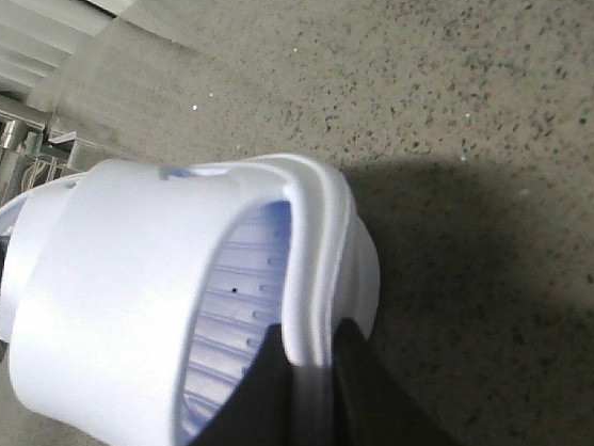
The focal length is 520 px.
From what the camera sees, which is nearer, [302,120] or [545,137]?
[545,137]

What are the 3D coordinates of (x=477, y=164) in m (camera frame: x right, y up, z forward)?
(0.063, 0.020, 0.180)

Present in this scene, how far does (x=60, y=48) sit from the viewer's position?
3.304ft

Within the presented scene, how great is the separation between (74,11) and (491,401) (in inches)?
34.09

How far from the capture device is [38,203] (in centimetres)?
21.6

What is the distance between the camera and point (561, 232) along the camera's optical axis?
0.490 ft

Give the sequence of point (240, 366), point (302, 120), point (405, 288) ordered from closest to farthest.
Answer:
point (240, 366)
point (405, 288)
point (302, 120)

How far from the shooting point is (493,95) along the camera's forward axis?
0.599 ft

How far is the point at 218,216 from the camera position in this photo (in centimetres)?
12.7

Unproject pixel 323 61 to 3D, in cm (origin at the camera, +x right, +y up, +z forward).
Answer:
(1.4, 8.7, 28.1)

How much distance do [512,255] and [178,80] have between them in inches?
15.02

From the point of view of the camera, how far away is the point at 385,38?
0.243 meters

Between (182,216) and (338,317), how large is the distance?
0.049m

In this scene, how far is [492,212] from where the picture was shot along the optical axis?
0.170 meters

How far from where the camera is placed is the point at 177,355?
118 mm

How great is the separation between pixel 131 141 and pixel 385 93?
0.368 metres

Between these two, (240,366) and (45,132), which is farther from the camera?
(45,132)

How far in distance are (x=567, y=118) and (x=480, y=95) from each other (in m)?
0.037

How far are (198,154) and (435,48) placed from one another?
0.214 meters

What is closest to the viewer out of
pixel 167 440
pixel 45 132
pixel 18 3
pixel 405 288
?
pixel 167 440

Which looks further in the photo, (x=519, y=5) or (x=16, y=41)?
(x=16, y=41)

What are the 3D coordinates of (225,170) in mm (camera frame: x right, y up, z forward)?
(-20, 15, 146)

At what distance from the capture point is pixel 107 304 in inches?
5.20
